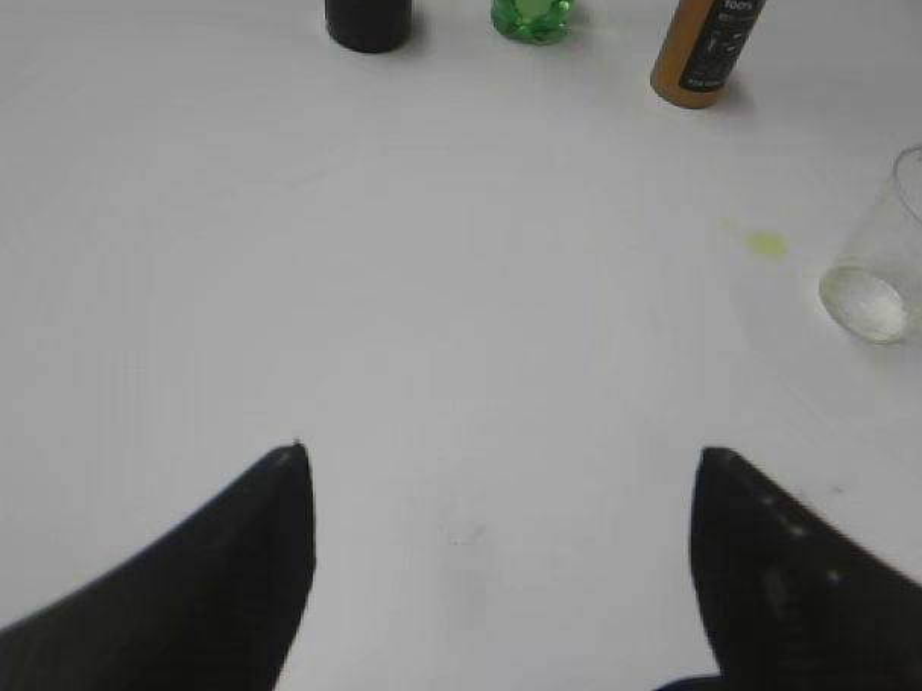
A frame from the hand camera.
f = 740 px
Query: If someone said the camera shows the cup on the gripper's right, would you agree or disagree?
1. agree
2. disagree
Result: 1
Query: Is the claim 'the cup is not on the right side of the photo' correct?
1. yes
2. no
Result: 2
